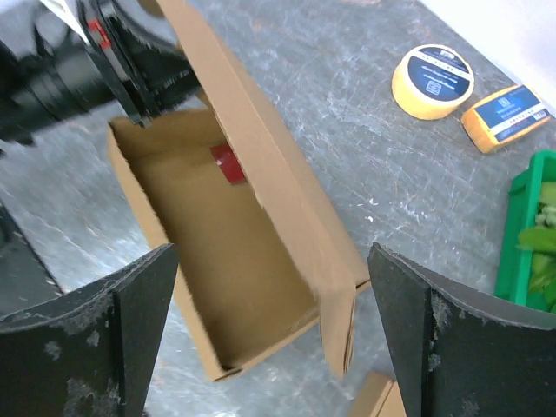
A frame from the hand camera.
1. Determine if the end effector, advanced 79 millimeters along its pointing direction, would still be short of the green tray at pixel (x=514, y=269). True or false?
true
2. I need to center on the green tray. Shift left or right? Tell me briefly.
Right, that's it.
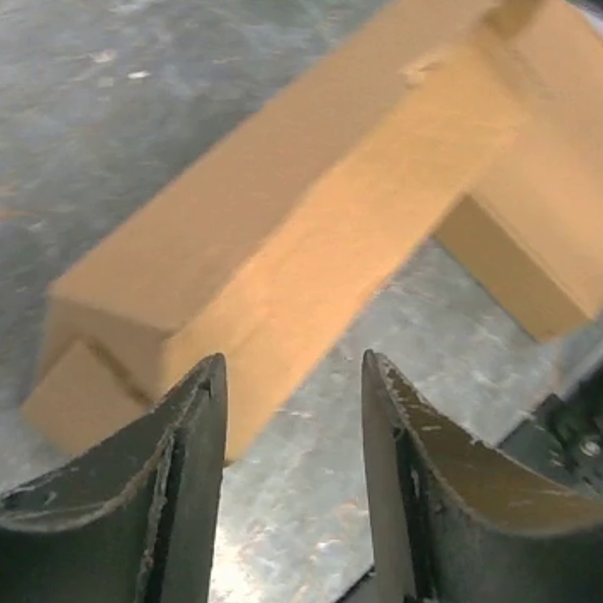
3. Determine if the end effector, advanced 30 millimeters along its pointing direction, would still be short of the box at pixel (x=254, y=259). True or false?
true
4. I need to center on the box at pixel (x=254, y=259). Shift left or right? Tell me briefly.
Left, that's it.
